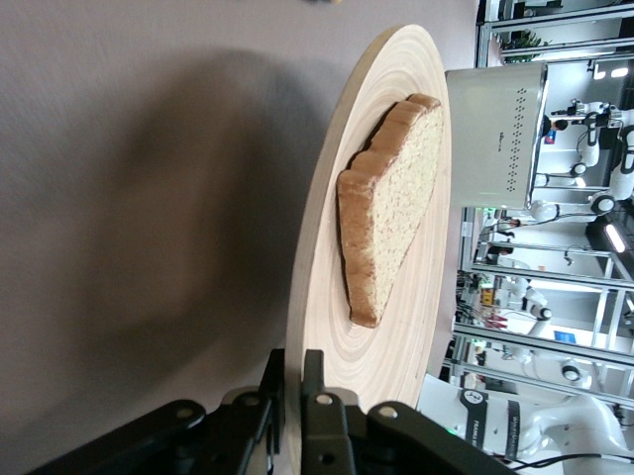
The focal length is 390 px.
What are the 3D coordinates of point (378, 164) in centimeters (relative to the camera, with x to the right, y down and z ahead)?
(2.8, -3.7, 18.4)

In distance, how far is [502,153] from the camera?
0.655 m

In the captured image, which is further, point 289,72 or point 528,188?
point 528,188

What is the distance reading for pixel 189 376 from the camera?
7.89 inches

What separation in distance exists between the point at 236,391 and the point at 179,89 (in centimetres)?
13.4

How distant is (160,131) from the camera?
0.554 feet

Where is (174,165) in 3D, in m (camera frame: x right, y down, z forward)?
(-0.067, -0.035, 0.178)

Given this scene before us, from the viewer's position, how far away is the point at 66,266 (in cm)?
13.8

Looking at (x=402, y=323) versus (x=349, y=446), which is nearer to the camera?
(x=349, y=446)

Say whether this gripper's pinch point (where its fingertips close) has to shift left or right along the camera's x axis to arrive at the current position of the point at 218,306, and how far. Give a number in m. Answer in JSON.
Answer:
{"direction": "left", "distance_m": 0.047}

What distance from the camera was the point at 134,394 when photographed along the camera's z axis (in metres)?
0.170

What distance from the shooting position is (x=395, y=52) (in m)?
0.198

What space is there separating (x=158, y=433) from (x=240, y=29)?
19.9cm

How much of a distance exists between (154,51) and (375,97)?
10.6 centimetres

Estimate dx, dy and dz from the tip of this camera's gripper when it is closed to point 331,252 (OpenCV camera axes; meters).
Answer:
(0.016, -0.057, 0.021)

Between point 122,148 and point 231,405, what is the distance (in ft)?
0.354

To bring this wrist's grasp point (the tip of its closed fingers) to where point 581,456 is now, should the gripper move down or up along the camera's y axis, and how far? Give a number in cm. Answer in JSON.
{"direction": "down", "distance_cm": 33.0}

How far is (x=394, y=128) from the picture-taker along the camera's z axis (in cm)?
20.6

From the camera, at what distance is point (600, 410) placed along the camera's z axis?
2.512ft

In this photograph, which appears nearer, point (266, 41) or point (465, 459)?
point (465, 459)

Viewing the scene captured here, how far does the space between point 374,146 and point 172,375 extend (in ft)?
0.505

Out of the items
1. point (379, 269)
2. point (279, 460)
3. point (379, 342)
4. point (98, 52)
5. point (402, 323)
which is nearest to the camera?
point (98, 52)

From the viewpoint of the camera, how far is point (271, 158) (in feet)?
0.818

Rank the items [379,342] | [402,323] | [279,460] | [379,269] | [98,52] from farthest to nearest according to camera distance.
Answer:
[402,323] > [379,342] > [279,460] > [379,269] > [98,52]

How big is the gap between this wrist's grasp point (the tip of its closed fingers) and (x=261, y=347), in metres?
0.098

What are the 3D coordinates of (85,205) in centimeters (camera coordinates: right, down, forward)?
(-8.7, -1.4, 14.2)

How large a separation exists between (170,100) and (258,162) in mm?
72
